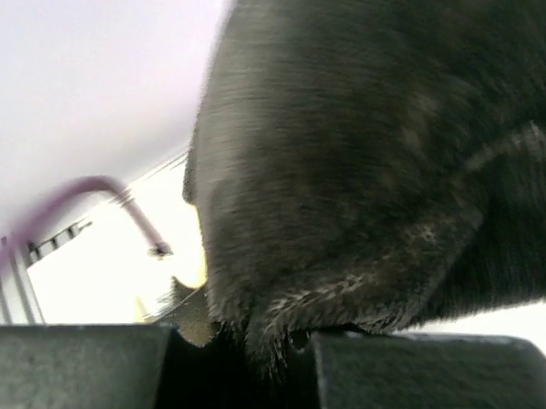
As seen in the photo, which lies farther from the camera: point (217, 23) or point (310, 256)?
point (217, 23)
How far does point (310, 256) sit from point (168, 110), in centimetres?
62.5 cm
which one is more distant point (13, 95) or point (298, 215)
point (13, 95)
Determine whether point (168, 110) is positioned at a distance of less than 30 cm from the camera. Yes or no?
no
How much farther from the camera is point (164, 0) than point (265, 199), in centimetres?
43.6 cm
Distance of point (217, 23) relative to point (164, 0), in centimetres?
9.4 cm
